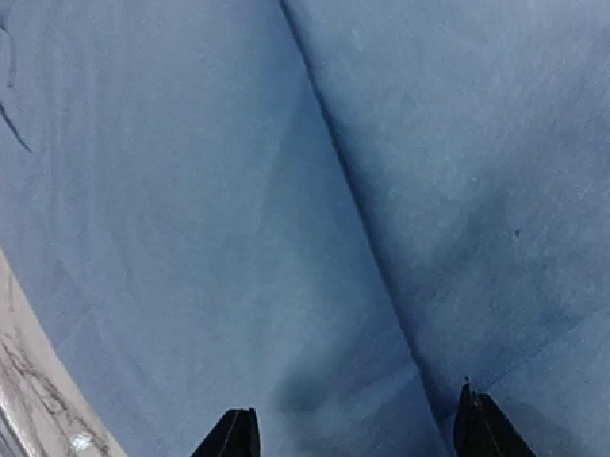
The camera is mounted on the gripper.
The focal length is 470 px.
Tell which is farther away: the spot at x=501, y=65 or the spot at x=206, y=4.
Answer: the spot at x=206, y=4
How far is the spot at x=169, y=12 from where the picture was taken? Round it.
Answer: around 0.16 m
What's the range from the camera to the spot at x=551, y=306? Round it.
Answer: around 0.11 m
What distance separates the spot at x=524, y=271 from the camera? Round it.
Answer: around 0.11 m
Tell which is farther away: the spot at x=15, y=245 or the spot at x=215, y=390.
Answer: the spot at x=15, y=245
